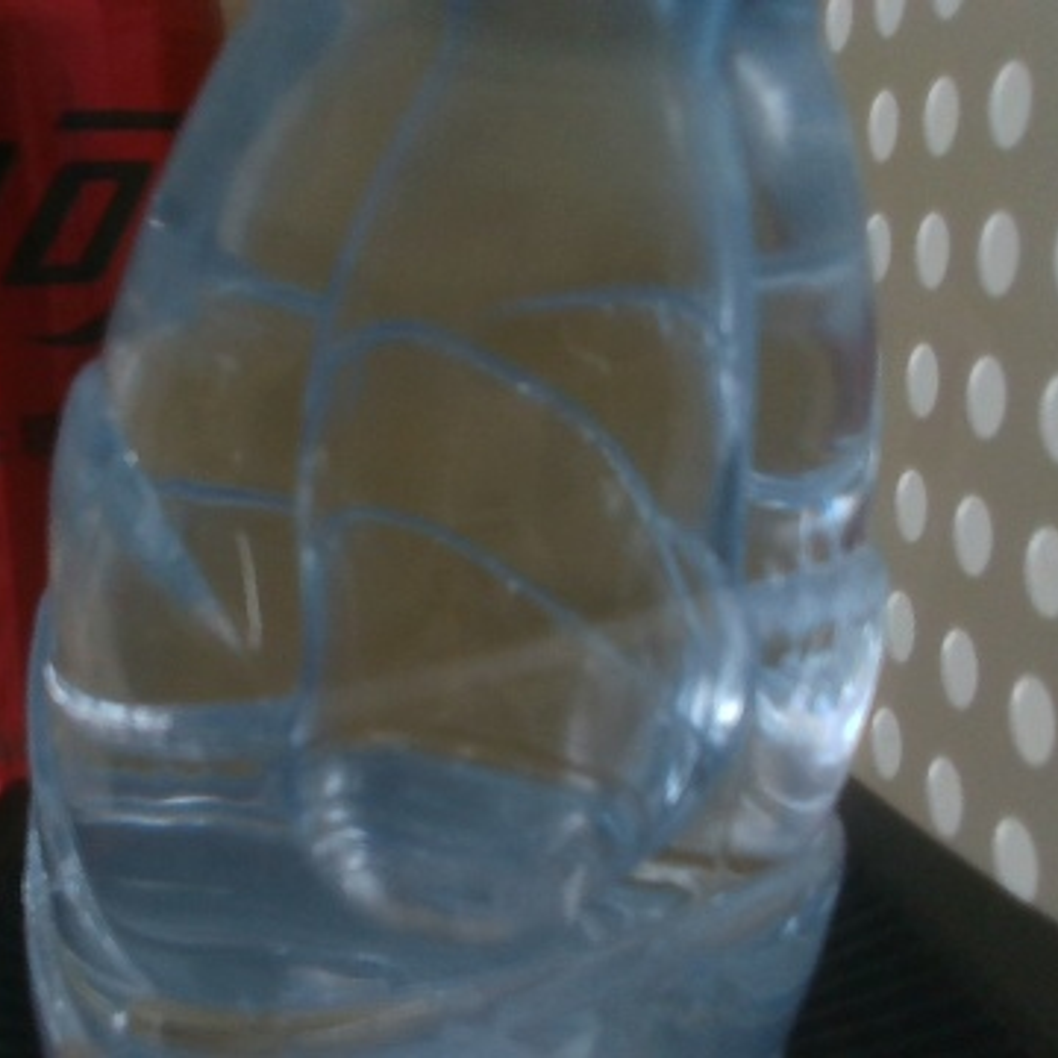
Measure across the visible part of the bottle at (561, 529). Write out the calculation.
Real span ≈ 12.3 cm
Endpoints: (51, 529), (856, 529)
Span in pixels = 856 − 51 = 805 px
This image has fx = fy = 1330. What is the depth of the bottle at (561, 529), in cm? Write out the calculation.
Distance from the camera = focal length × real span ÷ span in pixels = 1330 × 12.3 ÷ 805 = 20.3 cm
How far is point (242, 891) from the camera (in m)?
0.14
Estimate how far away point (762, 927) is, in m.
0.12
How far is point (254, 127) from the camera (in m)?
0.22
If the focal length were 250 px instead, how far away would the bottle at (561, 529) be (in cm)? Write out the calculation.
Distance from the camera = focal length × real span ÷ span in pixels = 250 × 12.3 ÷ 805 = 3.8 cm
